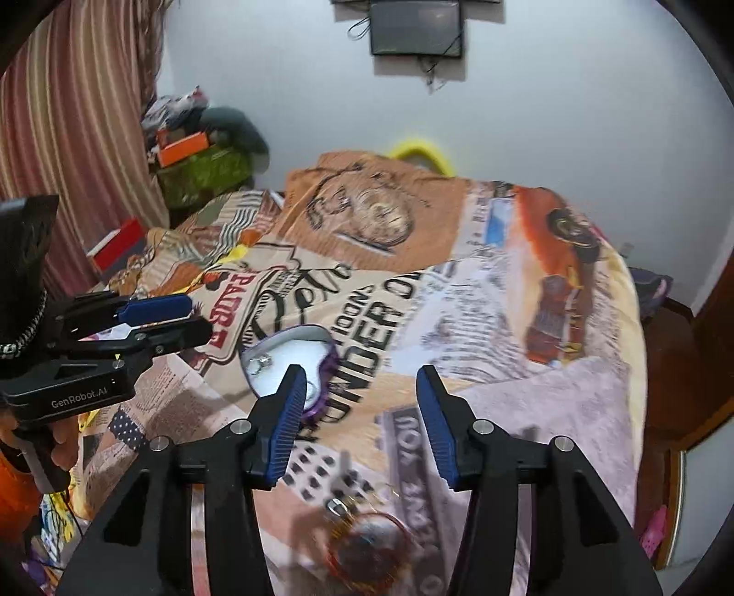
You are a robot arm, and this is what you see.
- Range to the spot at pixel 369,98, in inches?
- Roughly 42.8 inches
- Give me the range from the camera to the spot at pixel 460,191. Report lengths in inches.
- Roughly 25.6 inches
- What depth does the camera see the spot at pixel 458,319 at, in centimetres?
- Roughly 31.4 centimetres
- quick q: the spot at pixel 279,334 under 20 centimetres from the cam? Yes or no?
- No
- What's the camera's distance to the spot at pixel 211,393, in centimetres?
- Roughly 26.9 centimetres
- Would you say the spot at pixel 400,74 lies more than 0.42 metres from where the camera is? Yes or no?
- Yes
